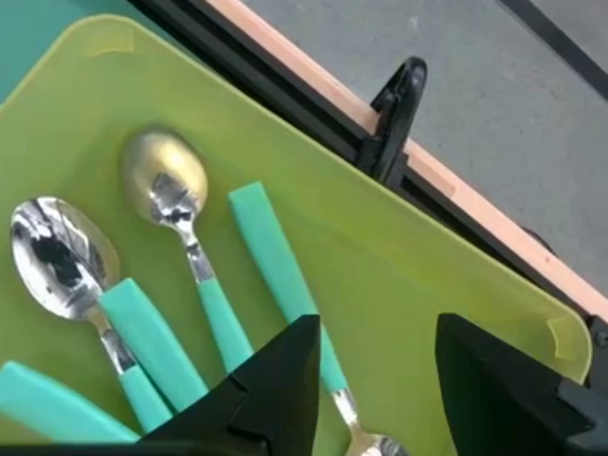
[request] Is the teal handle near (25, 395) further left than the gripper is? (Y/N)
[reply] Y.
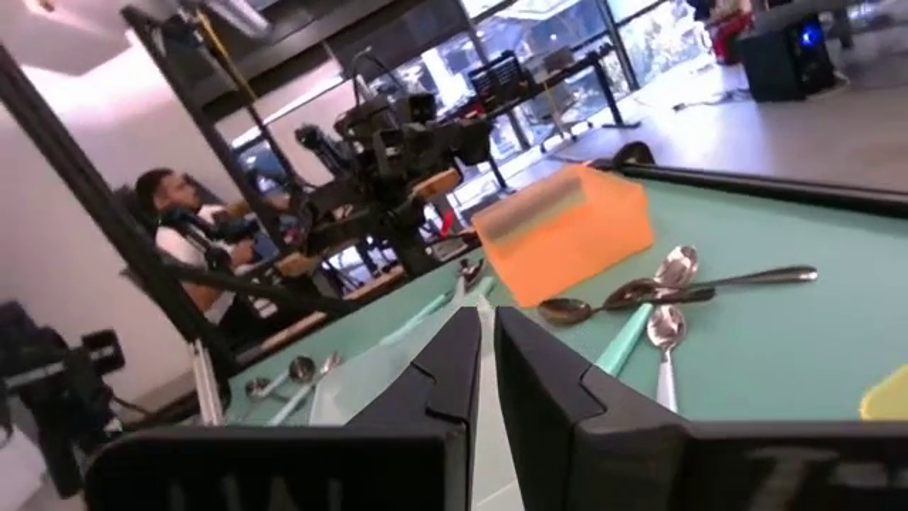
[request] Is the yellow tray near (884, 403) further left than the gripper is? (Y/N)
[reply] N.
